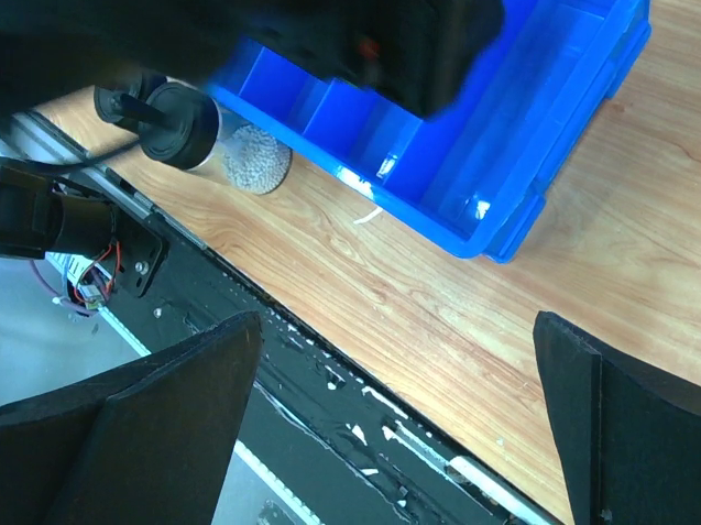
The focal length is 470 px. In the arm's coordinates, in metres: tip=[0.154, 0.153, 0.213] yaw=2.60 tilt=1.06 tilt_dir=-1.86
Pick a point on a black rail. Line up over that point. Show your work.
Black rail: pixel (316, 382)
Spot straight below the gripper: (524, 324)
Gap right in the picture ≈ -0.179 m
Gap up in the picture ≈ -0.049 m
Picture right, in the arm's axes = (cos(yaw), sin(yaw)) = (cos(2.60), sin(2.60)) = (-0.857, 0.516)
Picture up, in the arm's axes = (-sin(yaw), cos(yaw)) = (-0.516, -0.857)
Move = gap right × picture right + gap up × picture up = -0.179 × (-0.857, 0.516) + (-0.049) × (-0.516, -0.857) = (0.179, -0.050) m
Goal = tip + move = (0.154, 0.153) + (0.179, -0.050) = (0.333, 0.103) m
Distance to move = √(0.179² + (-0.050)²) = 0.186 m
Lined up already (within 0.02 m)? 0.186 ≥ 0.02, so no
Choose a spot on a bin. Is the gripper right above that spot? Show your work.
Bin: pixel (525, 184)
Spot straight below the gripper: (524, 324)
Gap right in the picture ≈ 0.019 m
Gap up in the picture ≈ 0.075 m
Picture right, in the arm's axes = (cos(yaw), sin(yaw)) = (cos(2.60), sin(2.60)) = (-0.857, 0.516)
Picture up, in the arm's axes = (-sin(yaw), cos(yaw)) = (-0.516, -0.857)
Move = gap right × picture right + gap up × picture up = 0.019 × (-0.857, 0.516) + 0.075 × (-0.516, -0.857) = (-0.055, -0.054) m
Goal = tip + move = (0.154, 0.153) + (-0.055, -0.054) = (0.099, 0.099) m
Distance to move = √((-0.055)² + (-0.054)²) = 0.077 m
Lined up (within 0.02 m)? 0.077 ≥ 0.02, so no
